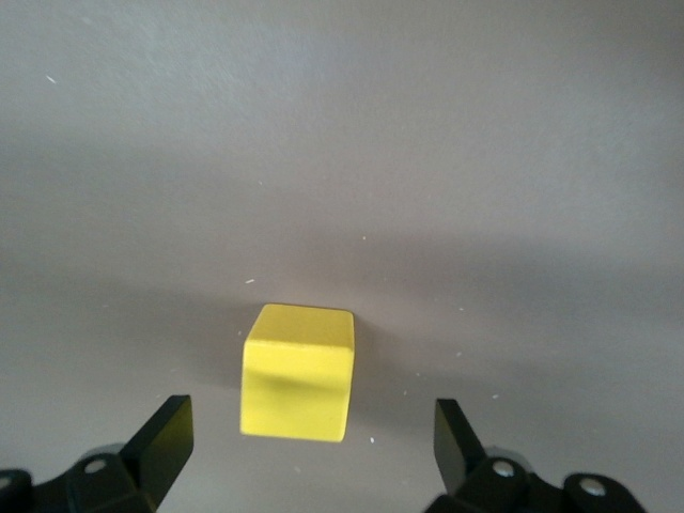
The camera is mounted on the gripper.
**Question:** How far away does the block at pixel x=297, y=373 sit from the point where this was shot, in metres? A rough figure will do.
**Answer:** ~0.19 m

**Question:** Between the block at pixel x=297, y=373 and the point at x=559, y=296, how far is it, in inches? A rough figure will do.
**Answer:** ~6 in

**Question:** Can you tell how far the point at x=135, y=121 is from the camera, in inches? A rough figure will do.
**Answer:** ~8 in

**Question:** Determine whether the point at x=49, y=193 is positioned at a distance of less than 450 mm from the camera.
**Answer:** yes

